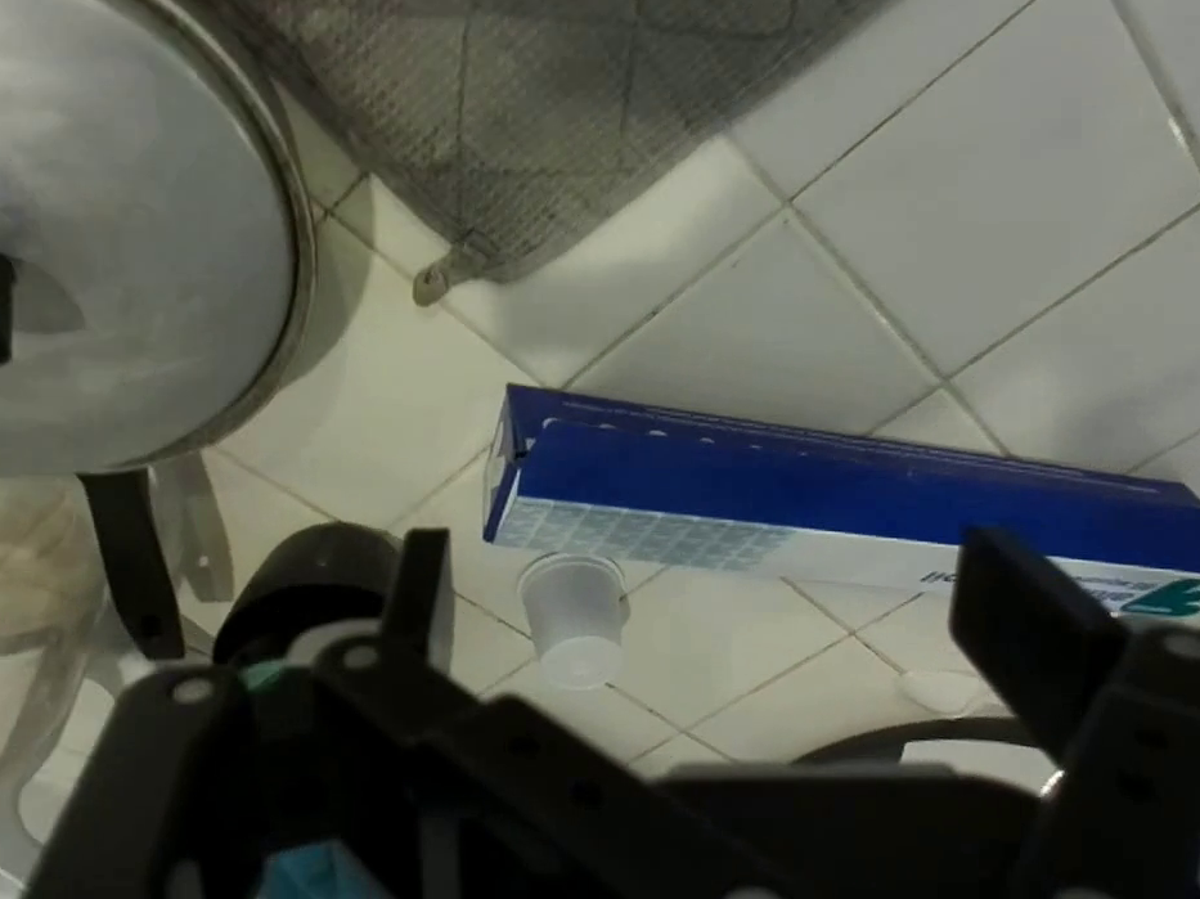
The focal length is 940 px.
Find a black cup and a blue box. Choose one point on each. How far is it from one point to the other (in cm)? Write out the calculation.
Black cup: pixel (306, 590), depth ≈ 37.0 cm
Blue box: pixel (835, 489), depth ≈ 36.3 cm
Gap in the image plane ≈ 20.9 cm
Depth gap = 37.0 - 36.3 = 0.7 cm
Distance = √(gap in the image plane² + depth gap²) = √(20.9² + 0.7²) = 20.9 cm
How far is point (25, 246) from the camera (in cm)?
25.9
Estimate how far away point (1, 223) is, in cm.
24.8
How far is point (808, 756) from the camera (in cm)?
55.1
